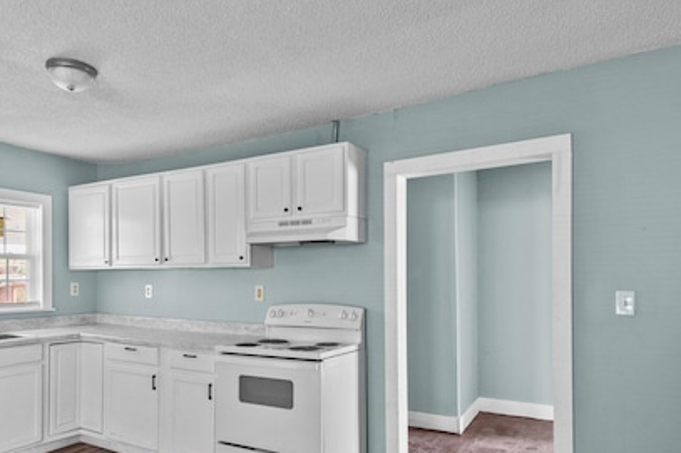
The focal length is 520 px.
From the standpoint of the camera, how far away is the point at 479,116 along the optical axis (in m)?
3.33

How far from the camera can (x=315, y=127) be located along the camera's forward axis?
3.95 meters

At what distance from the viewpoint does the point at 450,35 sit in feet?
8.63

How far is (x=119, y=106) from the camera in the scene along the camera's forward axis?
3363 mm

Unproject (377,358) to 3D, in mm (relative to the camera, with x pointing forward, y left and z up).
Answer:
(3495, -238, -893)

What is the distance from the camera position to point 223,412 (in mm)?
3234

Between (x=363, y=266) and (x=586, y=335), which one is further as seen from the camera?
(x=363, y=266)

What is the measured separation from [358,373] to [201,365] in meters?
1.08

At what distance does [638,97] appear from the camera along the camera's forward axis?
9.61ft

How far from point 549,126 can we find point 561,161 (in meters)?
0.22

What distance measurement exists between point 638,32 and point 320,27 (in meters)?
1.50

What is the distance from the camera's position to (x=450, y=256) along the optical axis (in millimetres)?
4816

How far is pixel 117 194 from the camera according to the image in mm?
4430

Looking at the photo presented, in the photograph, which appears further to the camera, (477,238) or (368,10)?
(477,238)

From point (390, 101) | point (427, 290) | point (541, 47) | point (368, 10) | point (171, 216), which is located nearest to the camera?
point (368, 10)

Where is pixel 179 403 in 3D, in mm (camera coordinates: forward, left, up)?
(3542, 1149, -1267)

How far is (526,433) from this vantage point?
4.63 metres

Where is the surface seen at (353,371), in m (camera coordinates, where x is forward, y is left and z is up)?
(3.37, -0.08, -0.95)

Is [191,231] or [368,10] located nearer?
[368,10]

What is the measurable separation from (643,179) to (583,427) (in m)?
1.33

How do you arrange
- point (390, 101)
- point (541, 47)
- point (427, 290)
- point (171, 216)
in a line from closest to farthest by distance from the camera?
point (541, 47) < point (390, 101) < point (171, 216) < point (427, 290)

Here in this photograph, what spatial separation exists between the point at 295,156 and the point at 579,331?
6.61ft

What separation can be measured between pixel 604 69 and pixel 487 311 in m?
3.02
